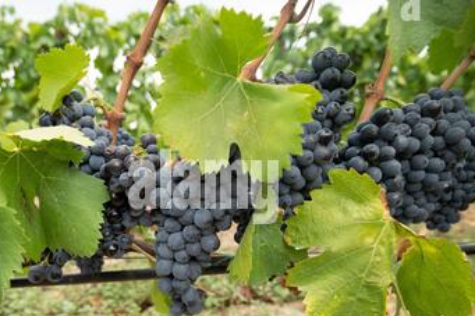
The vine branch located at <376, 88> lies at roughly 0.704 metres from the camera.
